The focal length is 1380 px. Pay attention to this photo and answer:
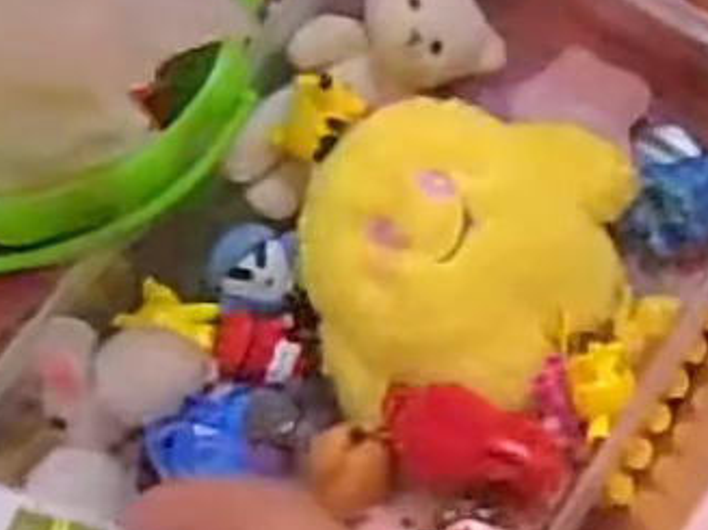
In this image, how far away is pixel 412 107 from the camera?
45.0 centimetres

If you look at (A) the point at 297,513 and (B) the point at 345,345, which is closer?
(A) the point at 297,513

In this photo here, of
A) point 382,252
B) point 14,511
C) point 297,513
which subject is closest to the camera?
point 297,513

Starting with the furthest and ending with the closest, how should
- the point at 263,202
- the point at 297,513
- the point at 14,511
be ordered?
the point at 263,202
the point at 14,511
the point at 297,513

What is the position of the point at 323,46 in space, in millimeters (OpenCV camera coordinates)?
(-10, -75, 472)

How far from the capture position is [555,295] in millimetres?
443

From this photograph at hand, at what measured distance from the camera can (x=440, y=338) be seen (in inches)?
17.08

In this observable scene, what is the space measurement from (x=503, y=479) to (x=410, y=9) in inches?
6.51

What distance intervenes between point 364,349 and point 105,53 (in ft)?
0.425

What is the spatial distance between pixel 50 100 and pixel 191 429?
4.37 inches

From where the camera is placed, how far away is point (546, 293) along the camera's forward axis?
44.1 centimetres

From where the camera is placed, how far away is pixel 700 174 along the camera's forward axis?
0.460 metres

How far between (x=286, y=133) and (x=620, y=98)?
12.2 centimetres

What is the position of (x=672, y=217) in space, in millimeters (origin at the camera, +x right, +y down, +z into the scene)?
(107, -16, 462)

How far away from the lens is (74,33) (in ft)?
1.211

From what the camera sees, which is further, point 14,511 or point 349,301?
point 349,301

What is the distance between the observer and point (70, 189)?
0.417 metres

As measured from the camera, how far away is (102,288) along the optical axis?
0.488 m

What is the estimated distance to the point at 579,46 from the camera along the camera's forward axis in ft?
1.632

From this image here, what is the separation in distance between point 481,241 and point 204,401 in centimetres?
10.2

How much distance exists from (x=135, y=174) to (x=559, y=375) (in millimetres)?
145

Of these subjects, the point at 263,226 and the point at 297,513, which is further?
the point at 263,226

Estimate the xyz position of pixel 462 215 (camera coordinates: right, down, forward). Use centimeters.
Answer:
(3.4, -1.6, 43.2)
